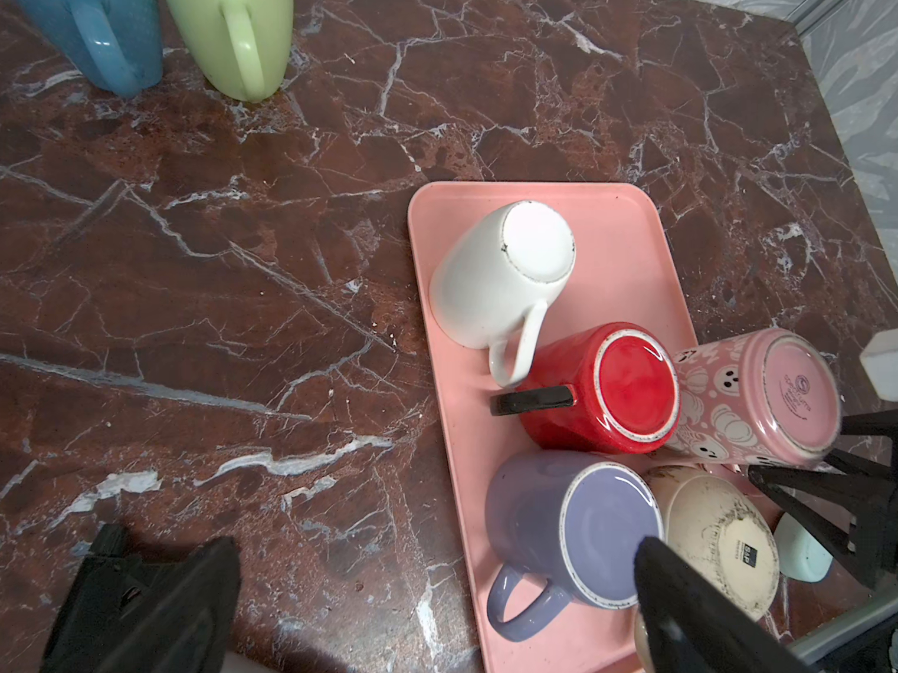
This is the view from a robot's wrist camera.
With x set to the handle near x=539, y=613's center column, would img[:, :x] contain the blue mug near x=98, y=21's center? yes
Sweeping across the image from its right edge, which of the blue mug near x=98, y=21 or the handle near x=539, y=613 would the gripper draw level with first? the handle
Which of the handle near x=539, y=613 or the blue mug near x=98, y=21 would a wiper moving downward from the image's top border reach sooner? the blue mug
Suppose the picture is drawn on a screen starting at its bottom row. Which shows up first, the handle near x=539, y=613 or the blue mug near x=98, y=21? the handle
